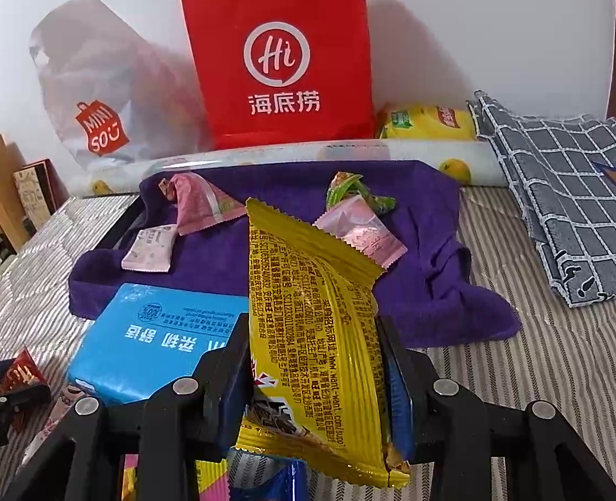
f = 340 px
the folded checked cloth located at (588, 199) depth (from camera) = 0.266 meters
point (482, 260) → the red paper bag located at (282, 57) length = 0.314 meters
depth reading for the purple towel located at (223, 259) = 0.309 meters
